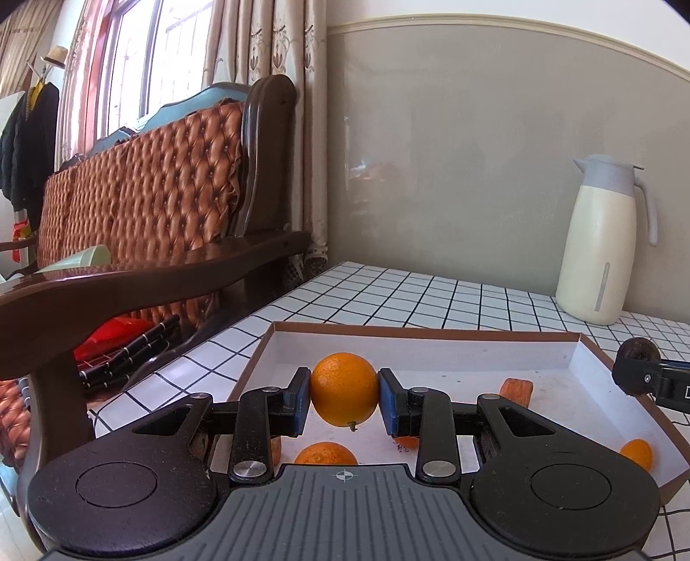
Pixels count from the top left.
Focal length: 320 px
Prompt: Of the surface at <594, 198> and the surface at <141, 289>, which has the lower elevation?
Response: The surface at <141, 289>.

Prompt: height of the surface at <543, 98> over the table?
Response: 383 mm.

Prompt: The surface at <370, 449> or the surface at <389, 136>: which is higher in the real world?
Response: The surface at <389, 136>.

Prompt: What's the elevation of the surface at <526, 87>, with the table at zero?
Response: 401 mm.

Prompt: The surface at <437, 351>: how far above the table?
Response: 26 mm.

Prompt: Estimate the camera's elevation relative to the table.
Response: 177 mm.

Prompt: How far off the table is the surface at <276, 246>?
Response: 57 mm.

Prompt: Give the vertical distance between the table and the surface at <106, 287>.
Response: 84 mm.

